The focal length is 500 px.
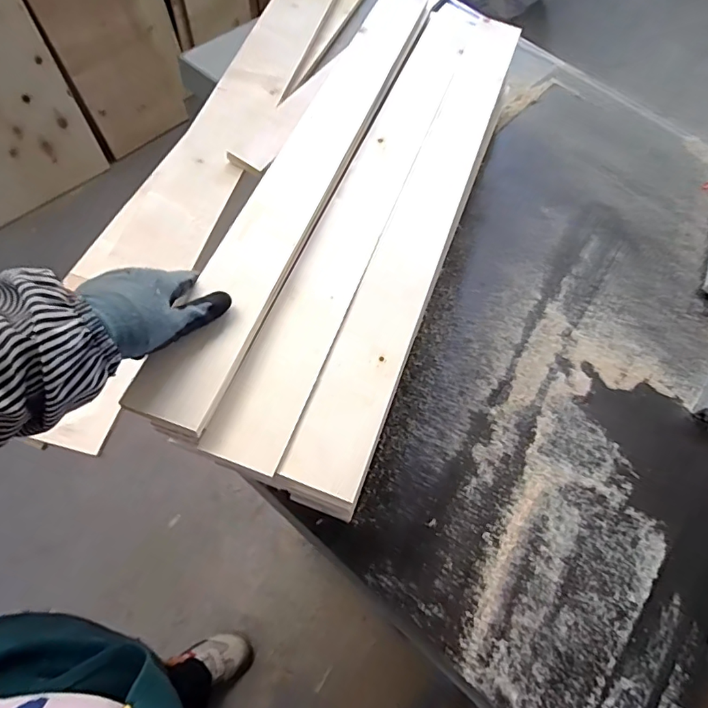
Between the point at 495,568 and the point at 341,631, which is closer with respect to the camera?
the point at 495,568

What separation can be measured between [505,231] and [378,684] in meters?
0.966

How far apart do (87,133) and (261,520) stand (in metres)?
1.122

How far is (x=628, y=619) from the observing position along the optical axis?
522 millimetres

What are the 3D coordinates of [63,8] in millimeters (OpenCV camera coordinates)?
(-693, -823, 1177)

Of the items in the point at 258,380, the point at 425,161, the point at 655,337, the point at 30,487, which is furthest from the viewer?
the point at 30,487

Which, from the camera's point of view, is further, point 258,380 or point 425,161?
point 425,161

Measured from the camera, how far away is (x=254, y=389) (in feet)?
1.476

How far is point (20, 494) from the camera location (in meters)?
1.039

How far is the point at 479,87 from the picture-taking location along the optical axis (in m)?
0.675

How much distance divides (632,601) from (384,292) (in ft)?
1.380

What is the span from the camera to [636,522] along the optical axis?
22.51 inches

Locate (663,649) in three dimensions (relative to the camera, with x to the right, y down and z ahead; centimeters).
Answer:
(31.8, 30.4, 51.3)

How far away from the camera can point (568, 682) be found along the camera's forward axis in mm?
489

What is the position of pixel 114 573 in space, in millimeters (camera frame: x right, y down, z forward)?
(-528, 485, 1097)

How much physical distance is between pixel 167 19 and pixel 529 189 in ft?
3.833

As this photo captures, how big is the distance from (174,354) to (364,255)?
0.224 meters

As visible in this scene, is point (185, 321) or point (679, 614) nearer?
point (185, 321)

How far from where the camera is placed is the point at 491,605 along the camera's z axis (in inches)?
20.16

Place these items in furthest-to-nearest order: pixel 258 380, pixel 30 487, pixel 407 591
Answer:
pixel 30 487 → pixel 407 591 → pixel 258 380

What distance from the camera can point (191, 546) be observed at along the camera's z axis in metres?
1.149

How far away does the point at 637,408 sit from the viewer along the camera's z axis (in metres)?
0.645

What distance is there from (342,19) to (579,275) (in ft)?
2.037
